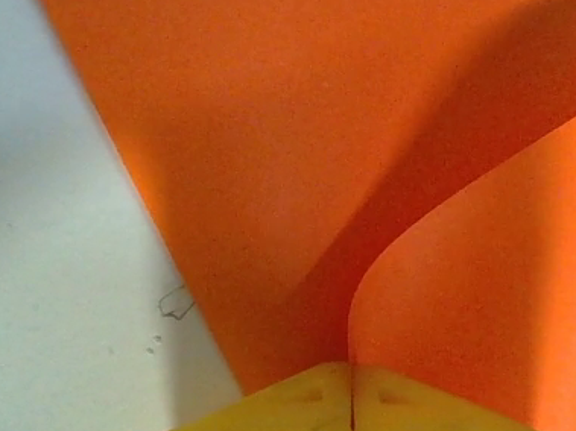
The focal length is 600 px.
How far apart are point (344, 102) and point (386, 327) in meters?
0.037

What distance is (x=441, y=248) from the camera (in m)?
0.100

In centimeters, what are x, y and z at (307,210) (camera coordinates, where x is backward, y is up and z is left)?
(-9.4, 0.1, -0.3)

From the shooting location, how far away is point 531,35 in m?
0.104

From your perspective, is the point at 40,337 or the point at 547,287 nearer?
the point at 40,337

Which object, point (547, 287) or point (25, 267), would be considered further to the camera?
point (547, 287)

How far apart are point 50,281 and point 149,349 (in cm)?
1.7

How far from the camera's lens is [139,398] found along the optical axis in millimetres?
89

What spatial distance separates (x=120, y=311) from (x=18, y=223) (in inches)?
0.71

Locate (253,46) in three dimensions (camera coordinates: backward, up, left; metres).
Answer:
(-0.090, 0.026, 0.005)

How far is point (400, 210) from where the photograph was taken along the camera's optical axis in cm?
9.8

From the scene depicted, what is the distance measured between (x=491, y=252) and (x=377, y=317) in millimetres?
23

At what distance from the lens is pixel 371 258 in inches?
3.81

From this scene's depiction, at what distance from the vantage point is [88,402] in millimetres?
87

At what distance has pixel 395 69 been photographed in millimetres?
97

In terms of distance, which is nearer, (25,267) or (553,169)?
(25,267)

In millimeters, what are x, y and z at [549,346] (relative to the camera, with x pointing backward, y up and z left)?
(-106, -24, -47)

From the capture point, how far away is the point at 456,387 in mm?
101

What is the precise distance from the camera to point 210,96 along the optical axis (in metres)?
0.089

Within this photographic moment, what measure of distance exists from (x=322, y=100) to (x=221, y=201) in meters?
0.022
